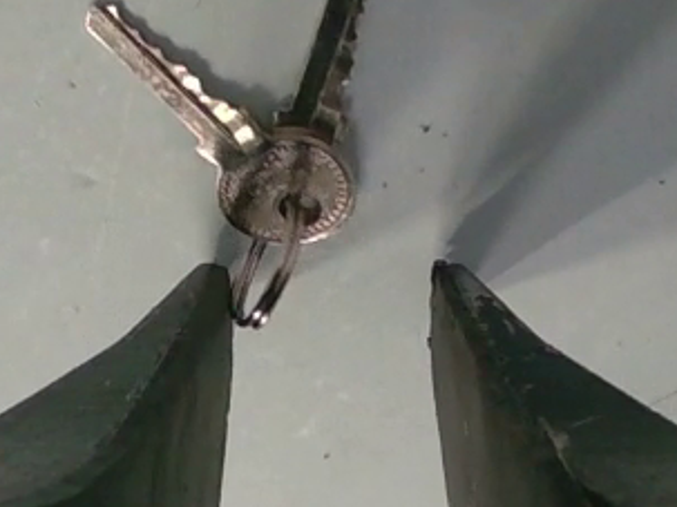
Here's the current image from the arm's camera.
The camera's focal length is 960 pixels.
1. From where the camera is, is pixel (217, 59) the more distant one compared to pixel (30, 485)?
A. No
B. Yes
B
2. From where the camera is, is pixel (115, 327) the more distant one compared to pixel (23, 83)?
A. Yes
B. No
A
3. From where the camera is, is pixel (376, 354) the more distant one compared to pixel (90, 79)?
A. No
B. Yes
B
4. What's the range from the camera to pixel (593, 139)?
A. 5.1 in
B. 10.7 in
A
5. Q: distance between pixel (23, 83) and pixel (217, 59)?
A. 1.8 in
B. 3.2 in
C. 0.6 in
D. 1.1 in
D
